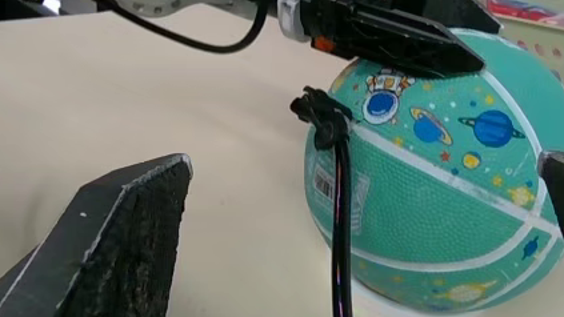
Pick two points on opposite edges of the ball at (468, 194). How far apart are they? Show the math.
Actual span ≈ 13.1 cm
Edges: (454, 77), (483, 308)
Apparent span = √((483 − 454)² + (308 − 77)²) = 233 px
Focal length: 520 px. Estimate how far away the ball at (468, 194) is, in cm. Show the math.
Distance from the camera = focal length × actual span / apparent span = 520 × 13.1 / 233 = 29.2 cm
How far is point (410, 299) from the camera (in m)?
0.301
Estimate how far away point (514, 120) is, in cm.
26.3
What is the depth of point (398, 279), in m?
0.291
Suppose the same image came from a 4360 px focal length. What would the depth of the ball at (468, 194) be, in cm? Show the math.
Distance from the camera = focal length × actual span / apparent span = 4360 × 13.1 / 233 = 245.1 cm
